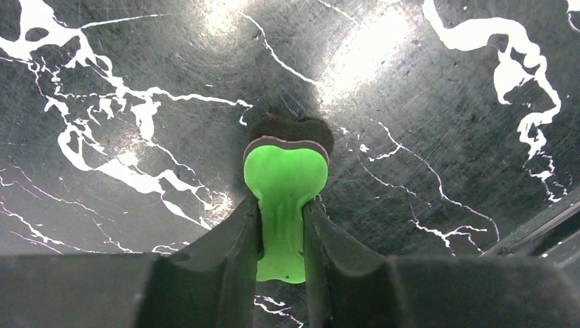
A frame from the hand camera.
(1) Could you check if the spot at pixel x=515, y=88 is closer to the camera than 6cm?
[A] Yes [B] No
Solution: [B] No
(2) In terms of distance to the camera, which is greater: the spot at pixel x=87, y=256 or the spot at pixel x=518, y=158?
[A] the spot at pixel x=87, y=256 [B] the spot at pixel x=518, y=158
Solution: [B] the spot at pixel x=518, y=158
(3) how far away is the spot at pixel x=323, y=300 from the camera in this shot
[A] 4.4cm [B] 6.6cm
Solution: [B] 6.6cm
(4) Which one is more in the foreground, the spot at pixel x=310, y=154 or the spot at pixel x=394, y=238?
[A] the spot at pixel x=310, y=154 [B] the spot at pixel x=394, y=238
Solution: [A] the spot at pixel x=310, y=154
